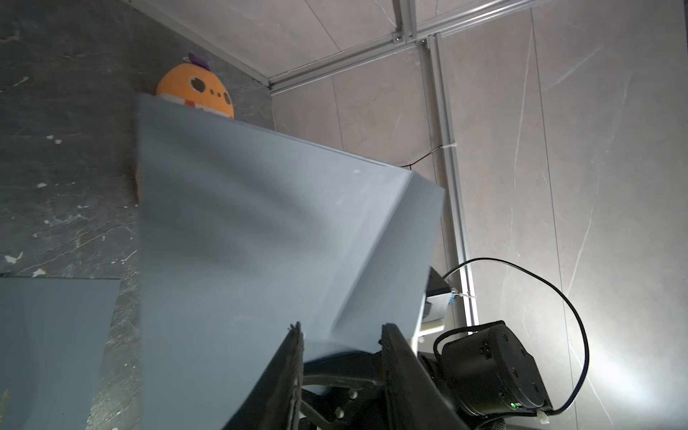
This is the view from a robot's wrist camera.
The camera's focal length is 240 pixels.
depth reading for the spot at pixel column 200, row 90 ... 14.9 inches
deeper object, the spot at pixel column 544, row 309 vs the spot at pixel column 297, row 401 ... The spot at pixel column 544, row 309
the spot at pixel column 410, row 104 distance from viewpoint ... 26.2 inches
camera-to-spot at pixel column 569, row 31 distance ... 21.3 inches
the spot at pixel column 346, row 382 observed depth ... 6.8 inches
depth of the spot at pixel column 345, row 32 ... 23.6 inches
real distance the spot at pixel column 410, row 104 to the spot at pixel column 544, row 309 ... 23.7 inches
